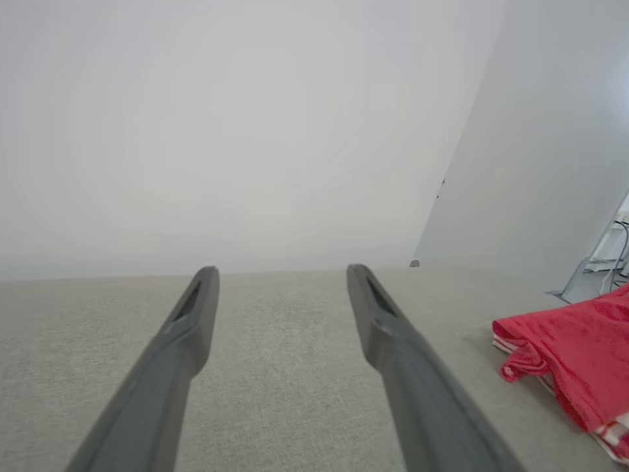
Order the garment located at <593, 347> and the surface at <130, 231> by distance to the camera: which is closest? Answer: The garment located at <593, 347>.
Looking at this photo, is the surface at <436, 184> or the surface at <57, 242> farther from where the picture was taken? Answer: The surface at <436, 184>.
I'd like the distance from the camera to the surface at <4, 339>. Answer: Approx. 22.9 centimeters.
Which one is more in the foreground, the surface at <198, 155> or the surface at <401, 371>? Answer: The surface at <401, 371>.
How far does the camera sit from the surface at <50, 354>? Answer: Approx. 22.7 centimeters.
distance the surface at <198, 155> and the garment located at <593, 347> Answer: Approx. 52.8 centimeters.
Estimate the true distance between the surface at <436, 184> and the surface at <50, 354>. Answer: Approx. 73.3 centimeters.
